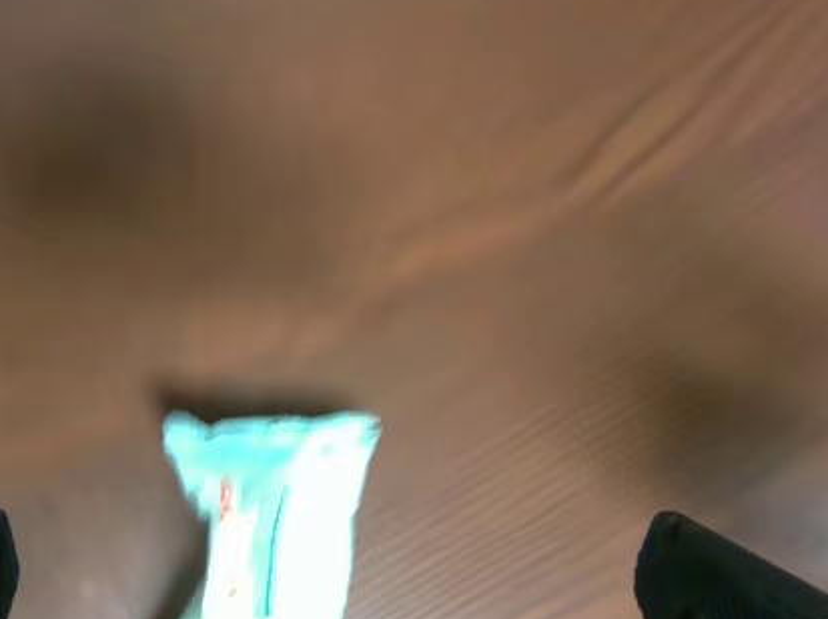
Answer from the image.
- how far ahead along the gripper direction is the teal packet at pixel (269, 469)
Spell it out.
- eleven centimetres
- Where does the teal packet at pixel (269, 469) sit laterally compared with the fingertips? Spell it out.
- left: two centimetres
